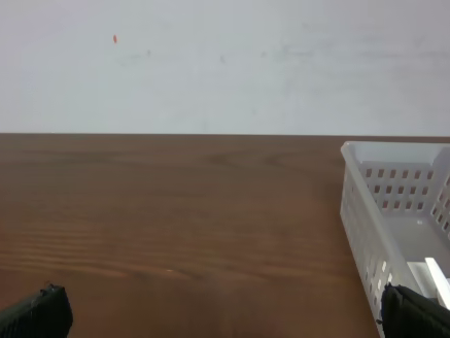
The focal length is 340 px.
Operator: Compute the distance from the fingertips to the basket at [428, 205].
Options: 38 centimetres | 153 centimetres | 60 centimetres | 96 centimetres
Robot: 38 centimetres
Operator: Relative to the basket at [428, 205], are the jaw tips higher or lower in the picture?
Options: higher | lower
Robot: lower
